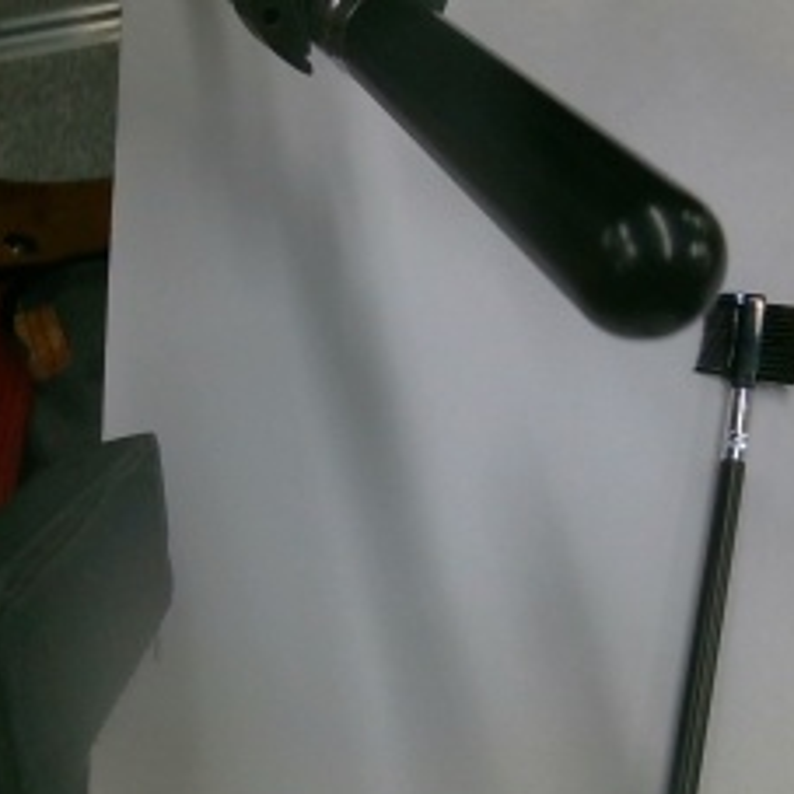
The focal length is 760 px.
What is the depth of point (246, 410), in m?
0.201
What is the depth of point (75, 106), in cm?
110.3
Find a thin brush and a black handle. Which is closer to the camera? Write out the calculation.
Thin brush: at (753, 327), depth ≈ 19.9 cm
Black handle: at (617, 236), depth ≈ 8.1 cm
Comparison: 8.1 < 19.9
Closer to the camera: black handle
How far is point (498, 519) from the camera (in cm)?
18.7
